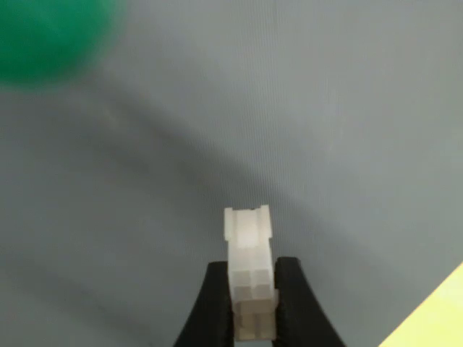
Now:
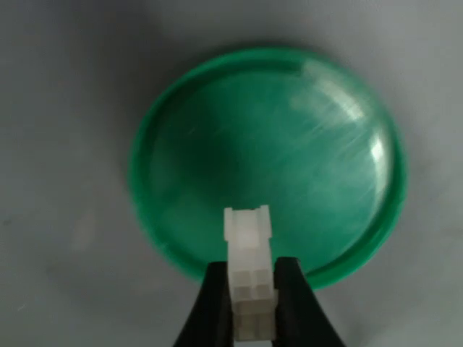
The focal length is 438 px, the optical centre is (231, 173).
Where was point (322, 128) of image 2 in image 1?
out of view
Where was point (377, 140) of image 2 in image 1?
out of view
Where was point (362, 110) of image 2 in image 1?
out of view
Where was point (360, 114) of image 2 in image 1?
out of view
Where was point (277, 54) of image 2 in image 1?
out of view
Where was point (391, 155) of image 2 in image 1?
out of view
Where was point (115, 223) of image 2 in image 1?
out of view
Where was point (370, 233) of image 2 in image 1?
out of view
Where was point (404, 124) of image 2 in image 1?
out of view
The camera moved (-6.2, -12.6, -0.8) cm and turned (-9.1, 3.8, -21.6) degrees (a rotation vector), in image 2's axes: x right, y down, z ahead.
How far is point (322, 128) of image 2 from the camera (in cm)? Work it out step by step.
Match in image 1: out of view, so can't triangulate
Depth ≈ 12.7 cm
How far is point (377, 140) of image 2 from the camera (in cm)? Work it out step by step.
Match in image 1: out of view, so can't triangulate
Depth ≈ 12.7 cm
